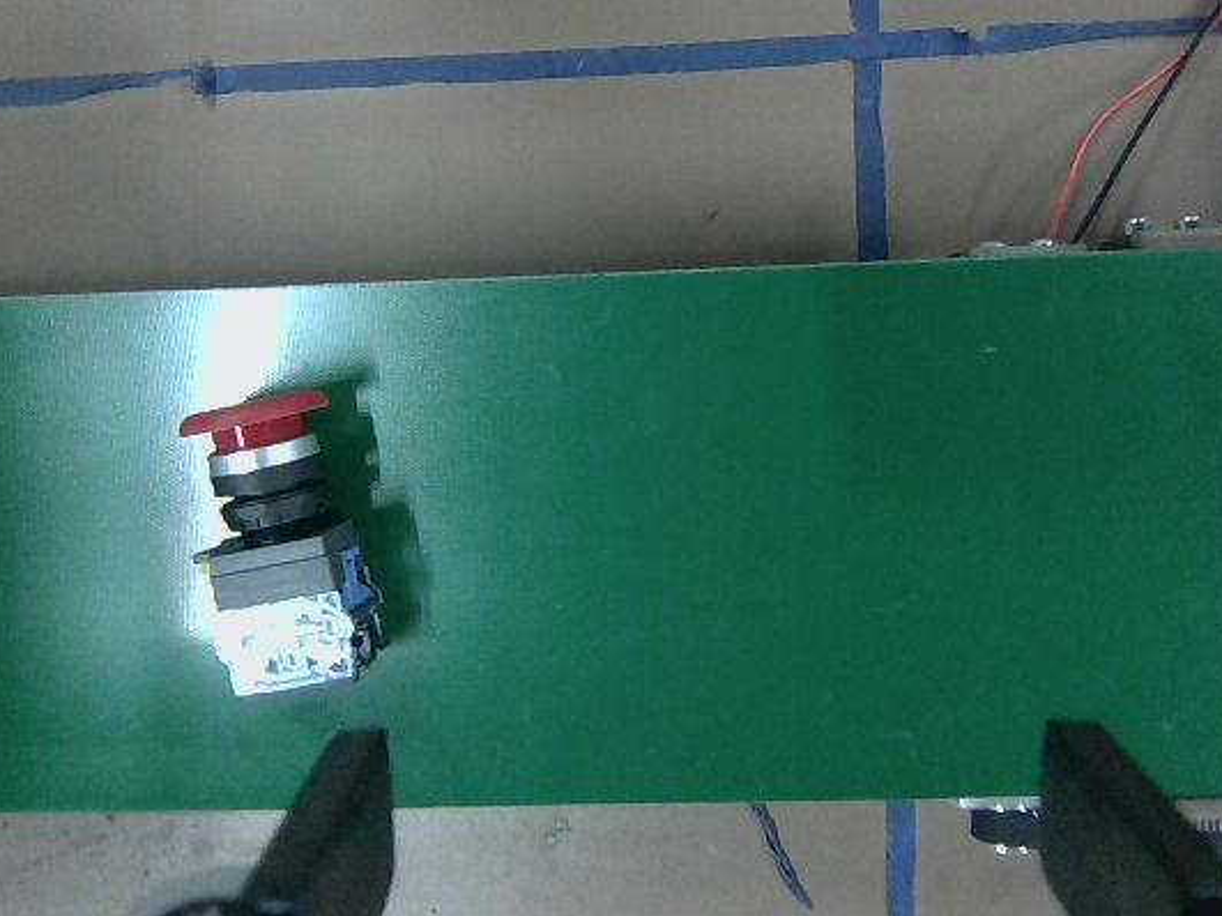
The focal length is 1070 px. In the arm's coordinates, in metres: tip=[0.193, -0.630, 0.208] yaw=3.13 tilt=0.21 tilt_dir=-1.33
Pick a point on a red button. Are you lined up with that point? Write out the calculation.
Red button: pixel (275, 553)
Where the gripper would land: (702, 614)
Offset right in the picture ~ -0.113 m
Offset up in the picture ~ 0.021 m
Picture right, in the arm's axes = (cos(yaw), sin(yaw)) = (cos(3.13), sin(3.13)) = (-1.000, 0.012)
Picture up, in the arm's axes = (-sin(yaw), cos(yaw)) = (-0.012, -1.000)
Move = offset right * picture right + offset up * picture up = -0.113 * (-1.000, 0.012) + 0.021 * (-0.012, -1.000) = (0.113, -0.022) m
New position = tip + move = (0.193, -0.630) + (0.113, -0.022) = (0.306, -0.652) m
Distance to move = sqrt(0.113**2 + (-0.022)**2) = 0.115 m
Lined up (within 0.02 m)? 0.115 >= 0.02, so no
